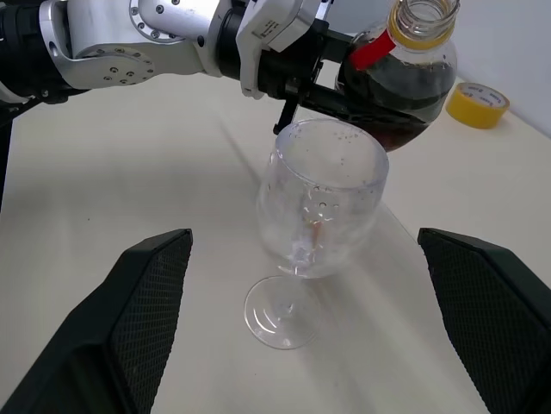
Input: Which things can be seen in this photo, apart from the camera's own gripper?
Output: robot arm, bottle of dark liquid, stemmed glass, yellow tape roll, white table
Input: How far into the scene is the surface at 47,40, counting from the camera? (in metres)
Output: 0.223
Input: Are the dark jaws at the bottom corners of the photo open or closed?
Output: They are open, with a wide gap between them.
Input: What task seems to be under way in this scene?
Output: pouring a drink into a glass
